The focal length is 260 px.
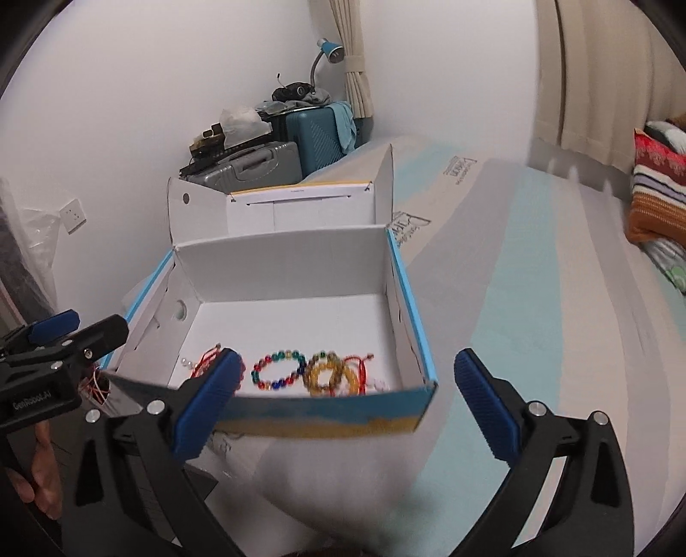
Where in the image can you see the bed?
(536, 300)

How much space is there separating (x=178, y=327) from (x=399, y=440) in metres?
0.35

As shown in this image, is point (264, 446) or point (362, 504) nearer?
point (362, 504)

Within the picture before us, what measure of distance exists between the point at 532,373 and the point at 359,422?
0.24 metres

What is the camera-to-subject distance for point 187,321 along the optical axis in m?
0.37

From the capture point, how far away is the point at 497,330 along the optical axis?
33.9cm

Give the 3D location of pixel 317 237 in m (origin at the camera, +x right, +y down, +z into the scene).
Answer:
(-0.044, -0.058, 0.353)

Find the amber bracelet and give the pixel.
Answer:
(332, 373)

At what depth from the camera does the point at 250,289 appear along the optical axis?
1.328 feet

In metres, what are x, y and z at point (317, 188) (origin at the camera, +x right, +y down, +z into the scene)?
(-0.073, -0.201, 0.557)

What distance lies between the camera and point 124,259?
0.71 meters

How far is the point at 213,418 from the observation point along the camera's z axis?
0.246ft

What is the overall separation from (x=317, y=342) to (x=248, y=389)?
4.42 inches

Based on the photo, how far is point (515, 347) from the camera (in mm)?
312

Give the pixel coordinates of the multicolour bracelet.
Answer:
[279,371]

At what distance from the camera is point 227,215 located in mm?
563

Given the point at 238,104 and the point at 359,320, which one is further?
the point at 238,104

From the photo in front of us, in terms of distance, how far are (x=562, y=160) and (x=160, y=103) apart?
65.65 inches

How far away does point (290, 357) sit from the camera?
1.082 feet
